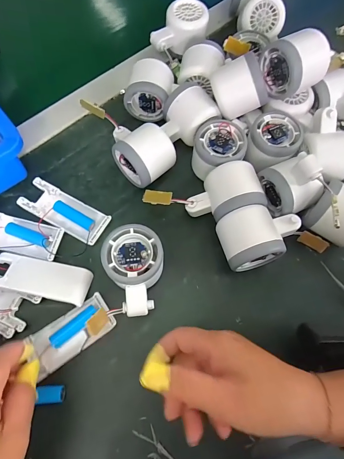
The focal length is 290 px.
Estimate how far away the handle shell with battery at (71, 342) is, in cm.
29.3
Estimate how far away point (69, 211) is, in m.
0.334
